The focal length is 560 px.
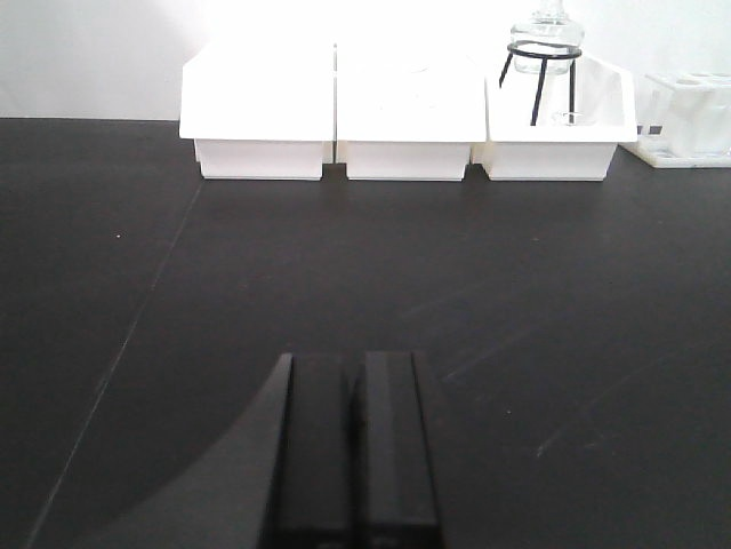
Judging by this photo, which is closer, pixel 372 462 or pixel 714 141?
pixel 372 462

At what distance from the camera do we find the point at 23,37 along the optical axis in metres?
0.70

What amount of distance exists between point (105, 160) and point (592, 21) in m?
0.63

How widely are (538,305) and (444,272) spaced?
0.245ft

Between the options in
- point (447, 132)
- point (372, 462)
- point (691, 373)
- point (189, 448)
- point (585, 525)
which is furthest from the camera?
point (447, 132)

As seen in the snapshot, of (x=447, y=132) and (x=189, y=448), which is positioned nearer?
(x=189, y=448)

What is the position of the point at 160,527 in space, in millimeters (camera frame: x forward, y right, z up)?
(64, -21, -31)

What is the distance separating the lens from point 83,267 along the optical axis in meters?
0.44

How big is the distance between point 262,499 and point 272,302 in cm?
33.8

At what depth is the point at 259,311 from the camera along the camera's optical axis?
394mm

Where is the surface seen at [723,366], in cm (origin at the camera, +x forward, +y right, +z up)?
(35.7, 23.6, -7.3)

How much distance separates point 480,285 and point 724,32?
60.3cm

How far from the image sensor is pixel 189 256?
455 mm

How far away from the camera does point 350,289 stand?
42.2 cm

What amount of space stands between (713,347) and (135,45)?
692 mm

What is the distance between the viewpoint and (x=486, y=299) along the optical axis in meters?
0.42

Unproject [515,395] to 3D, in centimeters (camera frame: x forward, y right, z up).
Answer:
(33.0, 9.7, -8.5)

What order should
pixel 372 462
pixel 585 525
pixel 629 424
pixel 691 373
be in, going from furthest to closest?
pixel 691 373 > pixel 629 424 > pixel 585 525 > pixel 372 462

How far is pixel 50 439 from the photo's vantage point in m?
0.29

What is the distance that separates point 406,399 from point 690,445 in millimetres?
280

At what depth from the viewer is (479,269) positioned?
0.45 m

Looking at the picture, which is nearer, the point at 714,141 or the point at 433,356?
the point at 433,356

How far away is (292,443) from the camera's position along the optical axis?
0.09 metres
